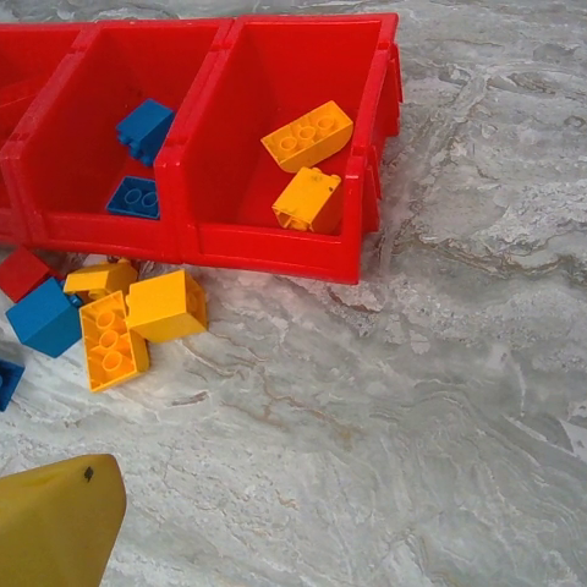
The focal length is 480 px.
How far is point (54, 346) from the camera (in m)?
0.32
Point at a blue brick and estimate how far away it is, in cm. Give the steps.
Pixel: (143, 131)
Edges: (130, 153), (157, 103)
Size in pixels = √((157 - 130)² + (153 - 103)²) = 57 px
Real size ≈ 4.6 cm
Depth = focal length · real size / size in pixels = 480 · 4.6 / 57 = 38.7 cm
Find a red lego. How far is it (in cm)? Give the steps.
Pixel: (23, 272)
Edges: (4, 291), (39, 258)
Size in pixels = √((39 - 4)² + (291 - 258)²) = 48 px
Real size ≈ 3.2 cm
Depth = focal length · real size / size in pixels = 480 · 3.2 / 48 = 32.0 cm
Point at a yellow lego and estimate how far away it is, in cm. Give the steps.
Pixel: (319, 133)
Edges: (275, 158), (349, 118)
Size in pixels = √((349 - 275)² + (158 - 118)²) = 84 px
Real size ≈ 6.3 cm
Depth = focal length · real size / size in pixels = 480 · 6.3 / 84 = 36.0 cm
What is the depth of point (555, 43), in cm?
39.0
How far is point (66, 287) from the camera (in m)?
0.32
